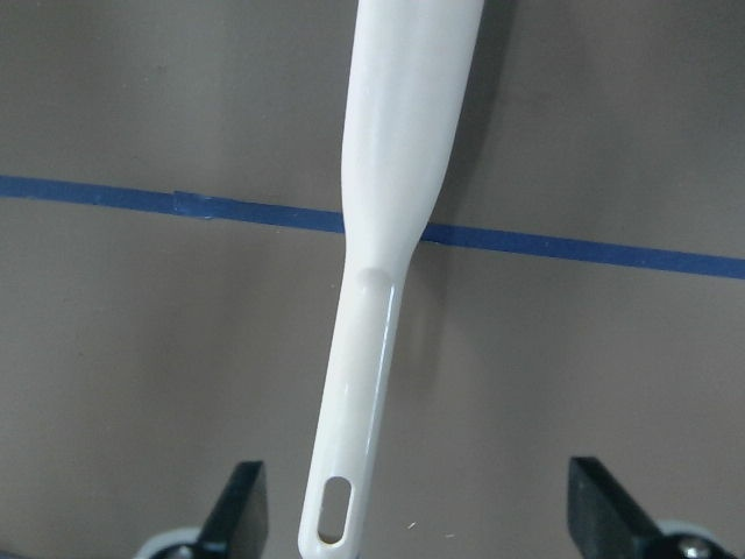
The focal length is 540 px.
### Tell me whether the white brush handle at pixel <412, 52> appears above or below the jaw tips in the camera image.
above

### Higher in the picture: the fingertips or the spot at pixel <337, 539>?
the fingertips

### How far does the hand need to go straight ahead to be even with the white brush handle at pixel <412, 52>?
18 mm

